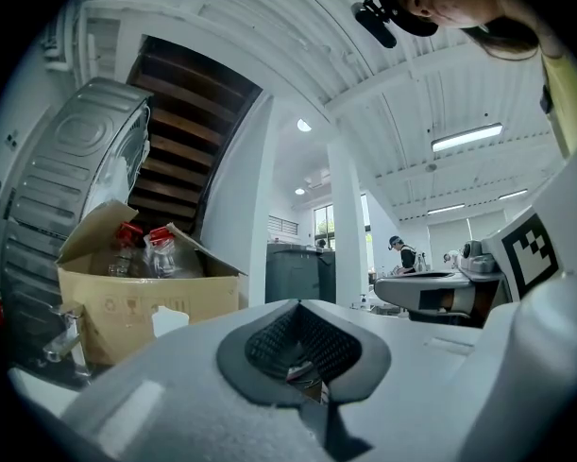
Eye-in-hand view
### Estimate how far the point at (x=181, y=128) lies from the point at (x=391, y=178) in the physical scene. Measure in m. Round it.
Approx. 3.36 m.

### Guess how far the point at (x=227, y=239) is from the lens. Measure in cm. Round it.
Approx. 103 cm.

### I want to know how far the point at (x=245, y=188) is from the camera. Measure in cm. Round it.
Approx. 95 cm.

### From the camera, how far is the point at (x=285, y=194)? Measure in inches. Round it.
Approx. 304 in.

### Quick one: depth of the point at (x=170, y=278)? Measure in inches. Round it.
Approx. 18 in.

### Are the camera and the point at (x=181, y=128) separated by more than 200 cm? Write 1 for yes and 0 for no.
0

